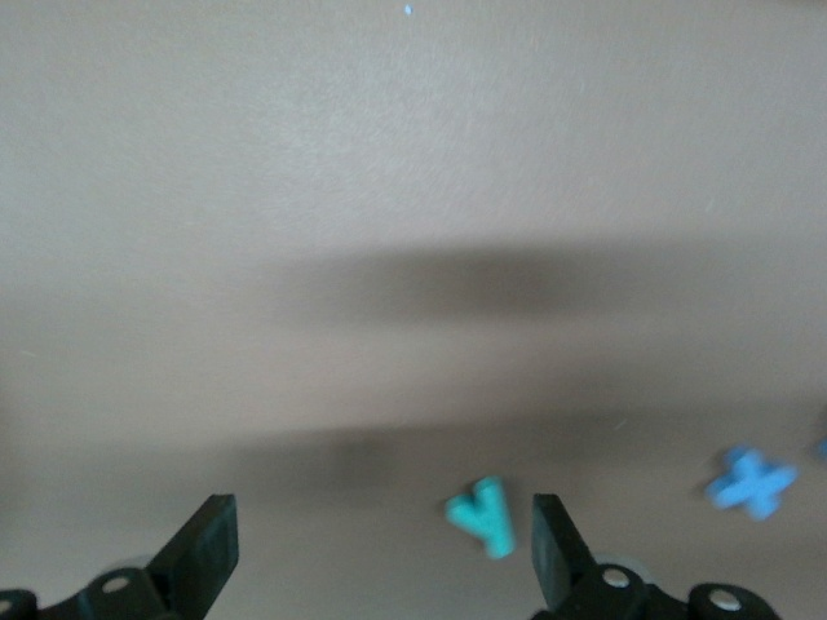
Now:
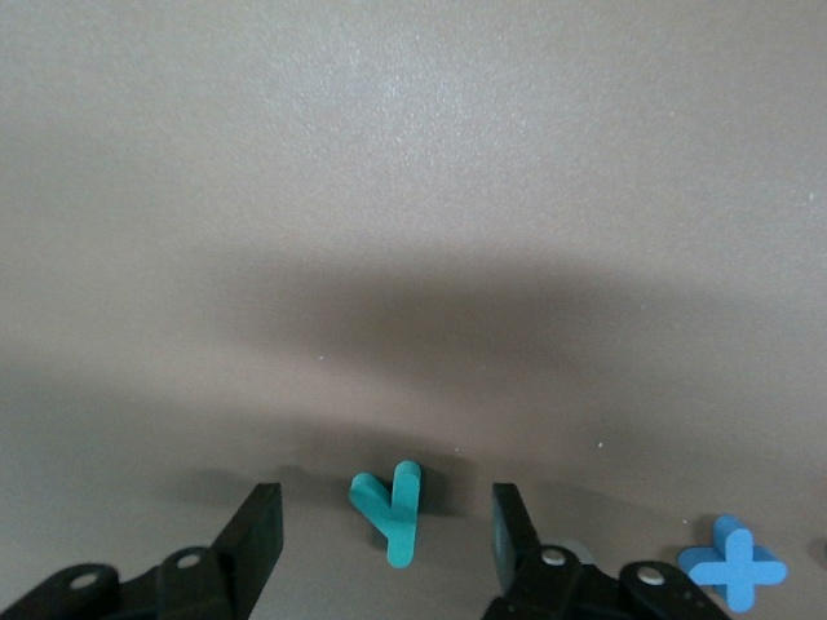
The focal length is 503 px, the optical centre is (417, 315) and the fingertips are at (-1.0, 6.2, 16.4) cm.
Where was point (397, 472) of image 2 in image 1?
[480, 487]
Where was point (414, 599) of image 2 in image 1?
[521, 578]
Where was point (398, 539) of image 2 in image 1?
[495, 536]
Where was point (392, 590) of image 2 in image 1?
[501, 576]
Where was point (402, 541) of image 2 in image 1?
[499, 537]
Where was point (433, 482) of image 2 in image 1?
[511, 484]
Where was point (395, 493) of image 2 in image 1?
[482, 504]
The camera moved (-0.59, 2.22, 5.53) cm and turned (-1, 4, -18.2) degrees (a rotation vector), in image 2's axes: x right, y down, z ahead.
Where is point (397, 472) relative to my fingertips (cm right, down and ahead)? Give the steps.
Match in image 1: (480, 487)
Lens distortion: small, but the parallax is too slight for a reliable depth
Depth ≈ 16.0 cm
Right of the camera = (x − centre x) × depth / focal length = (397 − 417) × 16.0 / 503 = -0.6 cm
Down from the camera = (y − centre y) × depth / focal length = (472 − 315) × 16.0 / 503 = 5.0 cm
From the fingertips = (right, down, depth) − fingertips = (-0.6, 5.0, 16.0) − (-1.0, 6.2, 16.4) = (0.4, -1.2, -0.4) cm
Between the fingers? maybe
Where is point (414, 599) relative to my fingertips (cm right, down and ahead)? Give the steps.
Match in image 1: (521, 578)
Lens distortion: small
Corrected for the turn = (521, 578) rotated by (1, -4, 18.2) degrees = (400, 579)
Disparity in y = 579 − 599 = -20 px
Pixels from centre = 579 − 315 = 264 px
Depth = (focal length × move down − pixels from centre × move ahead) / disparity = (503 × 2.22 − 264 × 5.53) / (-20) = (1116.66 − 1459.92) / (-20) = -343.26 / (-20) = 17.2 cm
Right of the camera = (x − centre x) × depth / focal length = (414 − 417) × 17.2 / 503 = -0.1 cm
Down from the camera = (y − centre y) × depth / focal length = (599 − 315) × 17.2 / 503 = 9.7 cm
From the fingertips = (right, down, depth) − fingertips = (-0.1, 9.7, 17.2) − (-1.0, 6.2, 16.4) = (0.9, 3.5, 0.8) cm
Between the fingers? no
